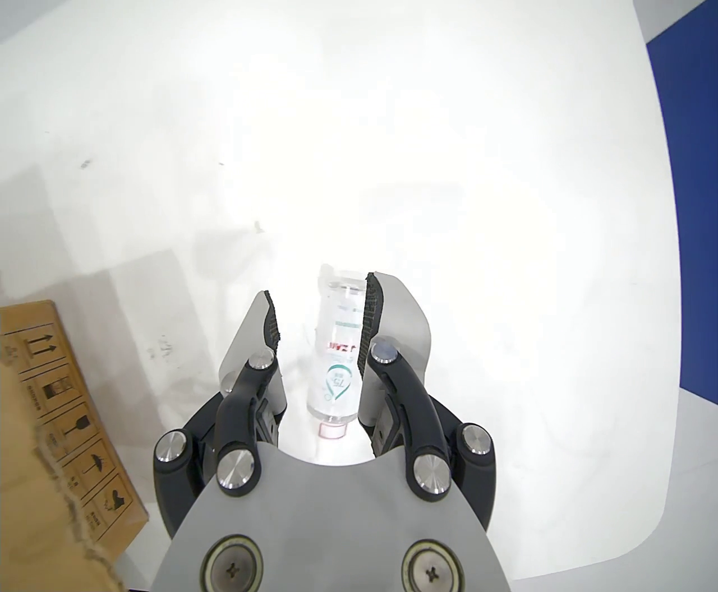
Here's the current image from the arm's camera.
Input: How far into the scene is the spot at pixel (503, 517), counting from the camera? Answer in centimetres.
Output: 21.1 centimetres
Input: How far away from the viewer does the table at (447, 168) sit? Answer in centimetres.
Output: 17.9 centimetres
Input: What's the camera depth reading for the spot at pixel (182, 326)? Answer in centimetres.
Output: 21.5 centimetres
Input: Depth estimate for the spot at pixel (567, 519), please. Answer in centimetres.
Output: 20.6 centimetres
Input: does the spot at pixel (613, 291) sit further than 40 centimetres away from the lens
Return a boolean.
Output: False
